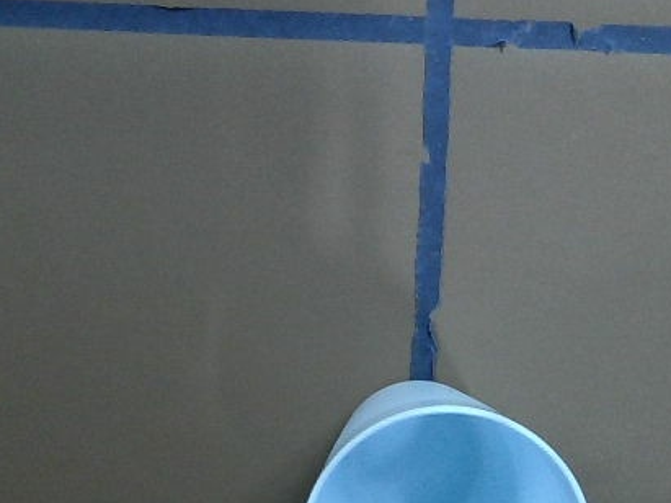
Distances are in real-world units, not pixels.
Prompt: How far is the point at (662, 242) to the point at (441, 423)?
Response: I'd say 10.4 cm.

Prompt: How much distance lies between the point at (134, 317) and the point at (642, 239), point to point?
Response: About 18.7 cm, straight-line.

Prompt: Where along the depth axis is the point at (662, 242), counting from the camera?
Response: 27.2 cm, roughly.

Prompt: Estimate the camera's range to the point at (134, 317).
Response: Close to 27.7 cm.

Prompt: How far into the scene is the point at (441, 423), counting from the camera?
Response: Looks like 26.9 cm.

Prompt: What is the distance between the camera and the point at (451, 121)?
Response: It's 27.2 cm away.

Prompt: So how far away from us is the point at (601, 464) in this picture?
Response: I'd estimate 27.5 cm.

